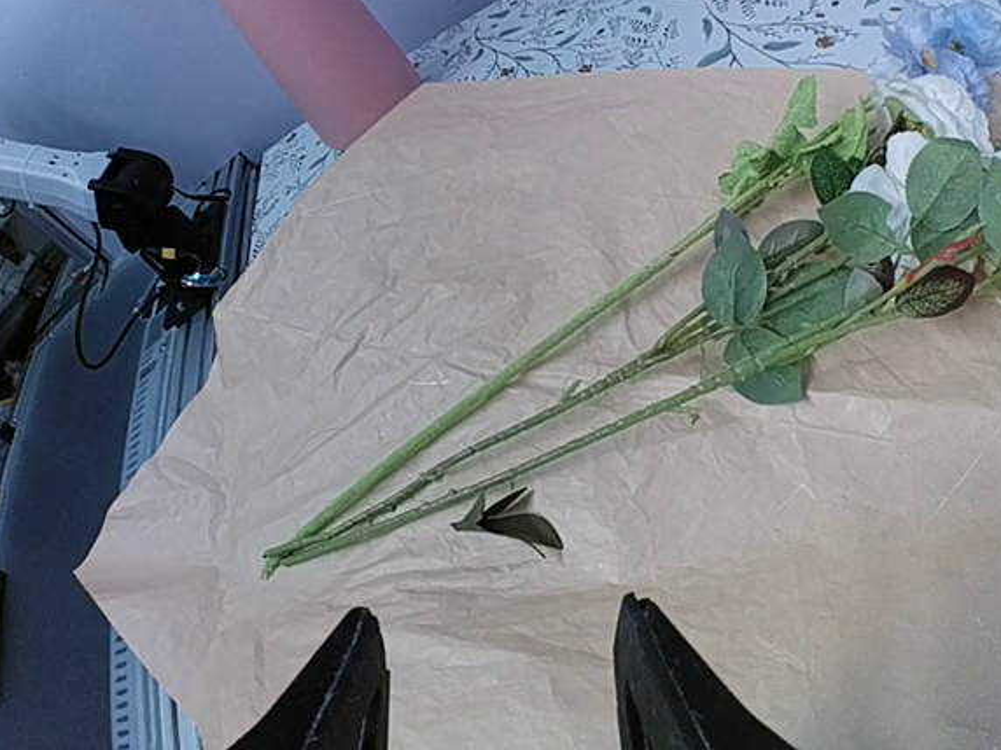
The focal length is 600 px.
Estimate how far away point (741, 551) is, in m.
0.21
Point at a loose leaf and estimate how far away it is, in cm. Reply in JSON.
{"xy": [517, 521], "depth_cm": 26.7}
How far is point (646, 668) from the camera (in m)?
0.07
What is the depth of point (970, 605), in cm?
13.4
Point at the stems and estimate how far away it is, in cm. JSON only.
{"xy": [630, 369], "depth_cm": 27.9}
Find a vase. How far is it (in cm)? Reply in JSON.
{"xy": [298, 18], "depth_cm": 45.9}
